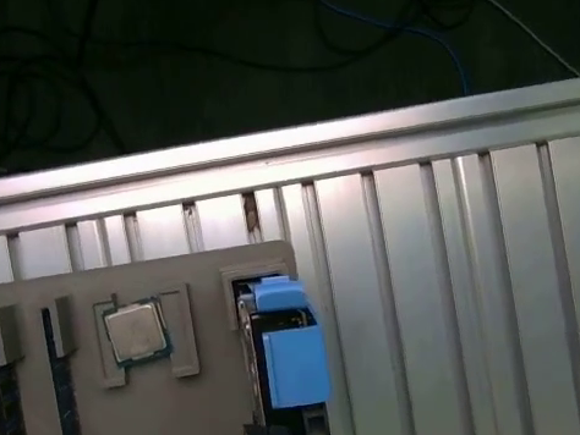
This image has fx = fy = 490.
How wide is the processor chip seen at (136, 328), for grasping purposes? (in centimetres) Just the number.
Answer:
3.5
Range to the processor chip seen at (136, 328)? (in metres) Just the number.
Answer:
0.301
